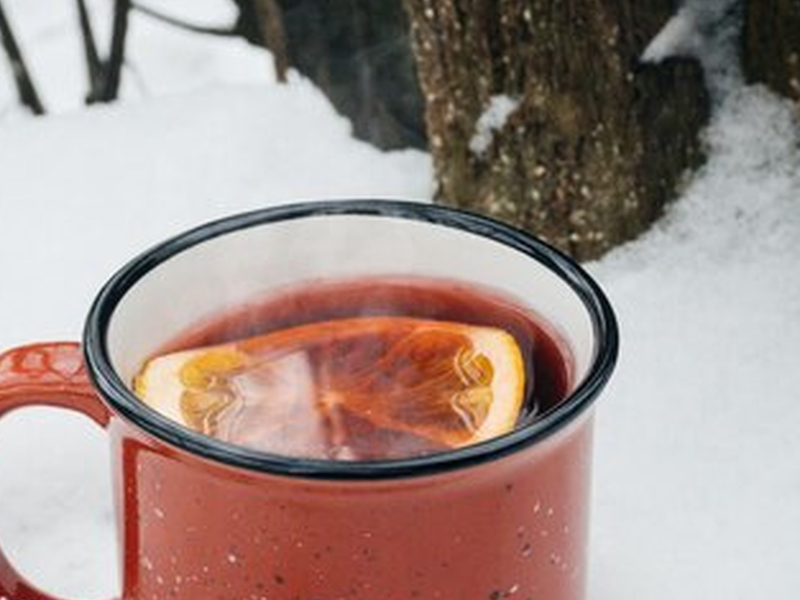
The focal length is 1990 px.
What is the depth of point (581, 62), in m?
0.431
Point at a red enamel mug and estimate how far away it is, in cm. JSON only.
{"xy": [310, 529], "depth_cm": 31.9}
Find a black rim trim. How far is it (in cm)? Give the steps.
Position in the image: (325, 465)
Edges: (85, 353), (617, 338)
Span in the image = sqrt((617 - 85)^2 + (353 - 338)^2) = 532 px
Real span ≈ 8.7 cm
Distance from the camera = focal length * real span / span in the image = 1990 * 8.7 / 532 = 32.5 cm
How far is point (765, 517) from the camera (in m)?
0.395
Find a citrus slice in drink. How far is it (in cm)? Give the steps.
Position in the image: (346, 389)
Edges: (136, 394), (520, 384)
Span in the image = sqrt((520 - 136)^2 + (394 - 384)^2) = 384 px
Real span ≈ 7.0 cm
Distance from the camera = focal length * real span / span in the image = 1990 * 7.0 / 384 = 36.3 cm
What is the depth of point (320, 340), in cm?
37.8
